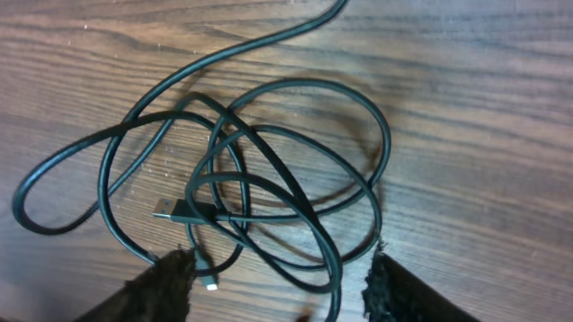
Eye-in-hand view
Input: What's the distance from my viewpoint to the spot at (225, 162)? Give it in centimetres. Reply in plain English.
Output: About 18.4 cm.
Input: I'd like to know the distance between the spot at (385, 74) and the spot at (336, 99). Give it in centimetres. Reply in plain English.
Output: Around 2.6 cm, point to point.
Input: Which one is closer up, the spot at (317, 65) or the spot at (240, 187)? Reply in plain English.
Output: The nearer one is the spot at (317, 65).
